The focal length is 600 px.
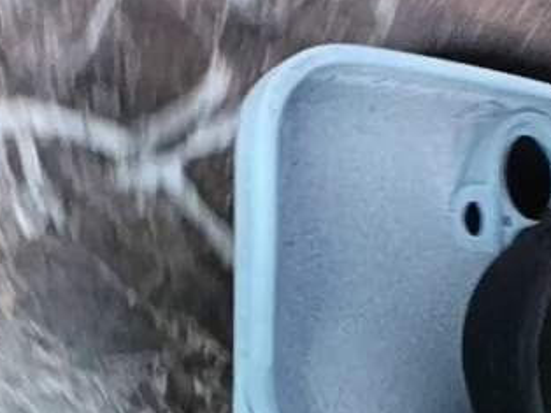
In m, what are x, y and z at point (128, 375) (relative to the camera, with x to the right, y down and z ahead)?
(-0.031, 0.036, 0.122)

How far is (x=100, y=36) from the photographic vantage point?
12.3 centimetres

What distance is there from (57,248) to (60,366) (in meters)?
0.03

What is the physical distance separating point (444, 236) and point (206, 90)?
5.7 cm

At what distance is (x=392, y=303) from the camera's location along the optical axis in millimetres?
107

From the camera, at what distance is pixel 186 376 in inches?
4.84

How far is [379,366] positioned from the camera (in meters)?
0.10

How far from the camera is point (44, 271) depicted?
12.1cm

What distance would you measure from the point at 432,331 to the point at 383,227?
22mm

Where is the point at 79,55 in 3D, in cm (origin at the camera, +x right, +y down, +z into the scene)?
(-4.1, -3.3, 12.3)

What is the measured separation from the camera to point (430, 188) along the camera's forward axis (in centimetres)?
11.2

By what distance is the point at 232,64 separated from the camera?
0.410ft

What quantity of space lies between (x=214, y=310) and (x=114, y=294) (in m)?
0.02

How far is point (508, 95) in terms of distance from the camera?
11.5cm

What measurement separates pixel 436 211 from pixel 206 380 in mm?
59

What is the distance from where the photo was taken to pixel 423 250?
110 millimetres

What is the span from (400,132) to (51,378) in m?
0.09

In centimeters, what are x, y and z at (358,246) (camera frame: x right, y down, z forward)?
(1.5, 0.7, 10.5)
